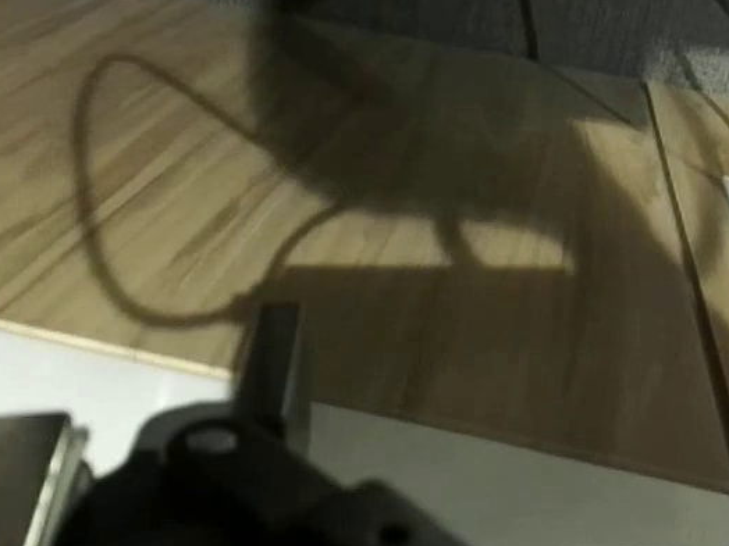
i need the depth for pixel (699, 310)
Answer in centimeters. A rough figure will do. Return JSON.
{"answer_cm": 74}
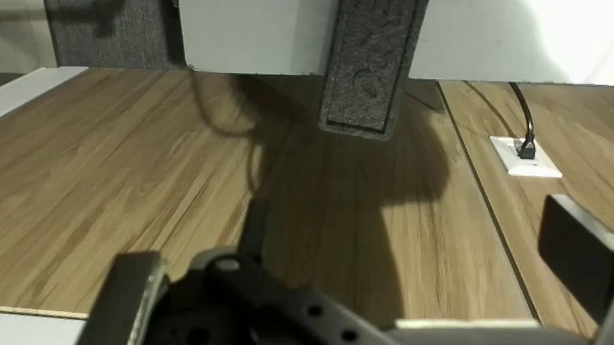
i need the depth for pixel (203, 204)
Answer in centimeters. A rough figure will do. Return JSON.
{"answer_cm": 72}
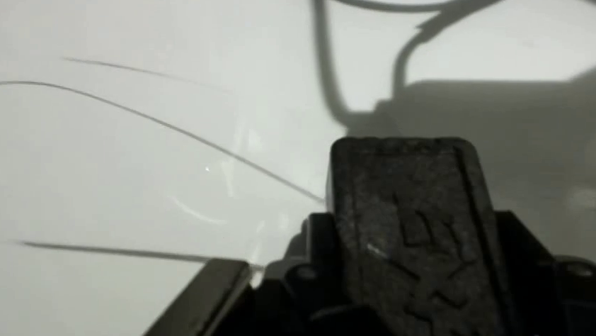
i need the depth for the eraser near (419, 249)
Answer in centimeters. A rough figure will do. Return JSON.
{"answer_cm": 14}
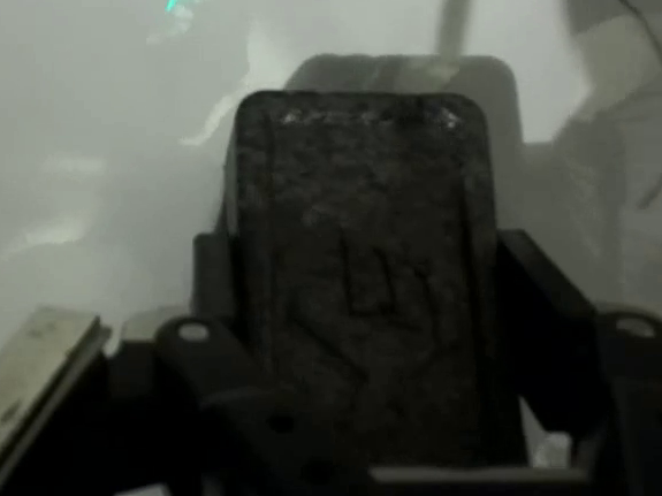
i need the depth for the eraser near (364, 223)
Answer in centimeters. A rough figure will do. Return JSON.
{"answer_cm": 16}
